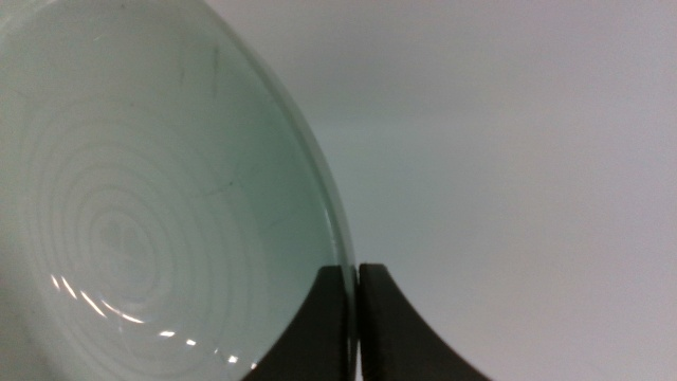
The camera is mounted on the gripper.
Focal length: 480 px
Q1. Let me know the depth of the surface at (x=271, y=34). Use a full sentence.
A1. The surface at (x=271, y=34) has a depth from the camera of 272 millimeters.

Q2. From the viewpoint of this shot, is the surface at (x=601, y=254) under 100 millimeters away?
A2. No

Q3. Depth comparison between the surface at (x=41, y=97) and the surface at (x=435, y=39): which is farther? Use a full sentence.
A3. Given the surface at (x=41, y=97) and the surface at (x=435, y=39), the farther one from the lens is the surface at (x=435, y=39).

Q4. What is the distance between the camera and the surface at (x=163, y=195)? Use a full sentence.
A4. Judging by eye, the surface at (x=163, y=195) is 156 millimeters from the camera.

Q5. From this vantage point, how far off is the surface at (x=60, y=67)? Use a full sentence.
A5. The surface at (x=60, y=67) lies at roughly 162 millimeters from the camera.

Q6. How much distance separates the camera from the surface at (x=578, y=98)? Use a full sentence.
A6. The distance from the camera to the surface at (x=578, y=98) is 234 millimeters.

Q7. Estimate the distance that separates the surface at (x=601, y=254) and the surface at (x=271, y=34). Use a full sentence.
A7. Measured point to point, the surface at (x=601, y=254) and the surface at (x=271, y=34) are 210 millimeters apart.

